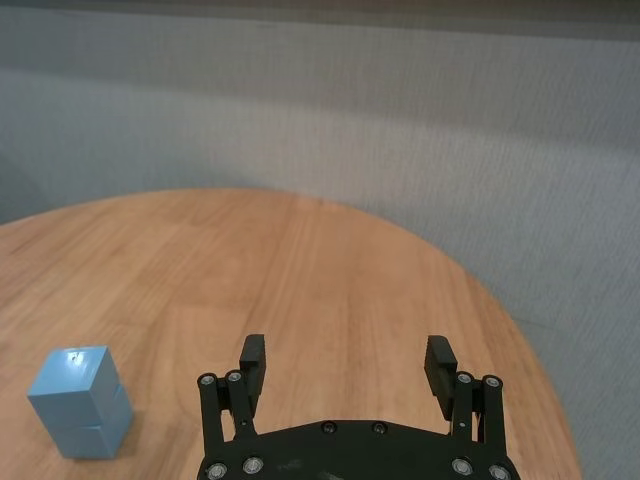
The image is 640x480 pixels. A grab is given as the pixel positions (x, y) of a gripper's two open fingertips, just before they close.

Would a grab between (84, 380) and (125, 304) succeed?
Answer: No

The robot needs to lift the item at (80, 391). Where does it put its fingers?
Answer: [[56, 469], [121, 356]]

